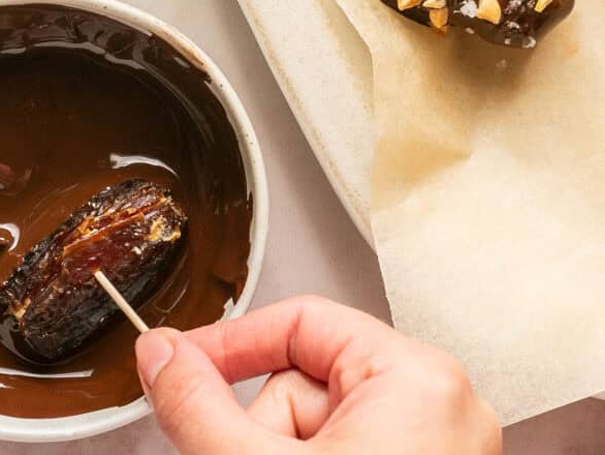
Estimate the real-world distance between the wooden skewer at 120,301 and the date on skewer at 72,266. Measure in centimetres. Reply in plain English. The wooden skewer at 120,301 and the date on skewer at 72,266 are 1.5cm apart.
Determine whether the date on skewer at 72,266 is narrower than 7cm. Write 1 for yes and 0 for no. 1
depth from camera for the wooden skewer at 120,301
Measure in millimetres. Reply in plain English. The camera sees the wooden skewer at 120,301 at a depth of 344mm.
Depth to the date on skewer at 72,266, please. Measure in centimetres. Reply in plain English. The date on skewer at 72,266 is at a depth of 35.2cm.
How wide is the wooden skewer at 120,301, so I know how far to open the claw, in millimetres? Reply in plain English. The span of the wooden skewer at 120,301 from edge to edge is 2mm.
